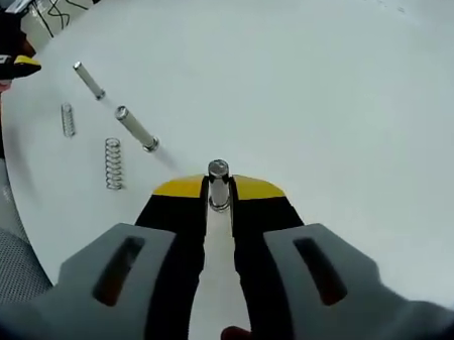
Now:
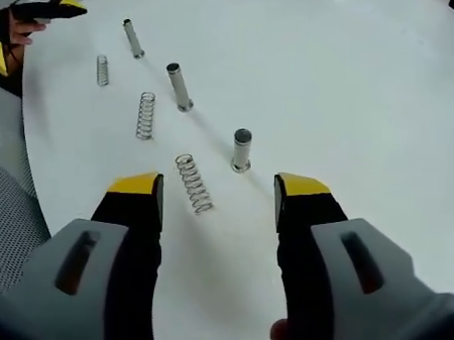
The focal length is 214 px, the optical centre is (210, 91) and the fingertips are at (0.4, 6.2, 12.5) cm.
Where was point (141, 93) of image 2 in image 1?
[105, 140]
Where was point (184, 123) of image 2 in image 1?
[153, 164]
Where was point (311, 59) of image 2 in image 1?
[281, 58]
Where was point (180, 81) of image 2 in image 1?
[134, 123]
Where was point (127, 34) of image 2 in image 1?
[82, 78]
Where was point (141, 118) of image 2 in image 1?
[109, 167]
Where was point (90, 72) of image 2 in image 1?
[57, 123]
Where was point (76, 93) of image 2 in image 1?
[48, 148]
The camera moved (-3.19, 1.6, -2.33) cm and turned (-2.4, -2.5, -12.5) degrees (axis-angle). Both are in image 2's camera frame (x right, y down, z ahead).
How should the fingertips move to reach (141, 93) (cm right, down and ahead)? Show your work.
Match in image 1: (105, 140)
Lens distortion: too large to triangulate
Estimated depth ≈ 24.3 cm
Right of the camera ≈ -8.1 cm
Down from the camera ≈ 0.3 cm
Offset = (right, down, depth) - fingertips = (-8.1, 0.3, 24.3) - (0.4, 6.2, 12.5) = (-8.5, -5.9, 11.8) cm
Would the fingertips close on that exact spot? no
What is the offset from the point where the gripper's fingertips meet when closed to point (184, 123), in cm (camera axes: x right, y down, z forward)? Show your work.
Match in image 1: (153, 164)
Lens distortion: too large to triangulate
Estimated depth ≈ 21.1 cm
Right of the camera ≈ -2.7 cm
Down from the camera ≈ 3.3 cm
Offset = (right, down, depth) - fingertips = (-2.7, 3.3, 21.1) - (0.4, 6.2, 12.5) = (-3.1, -2.9, 8.6) cm
Would the fingertips close on that exact spot? no
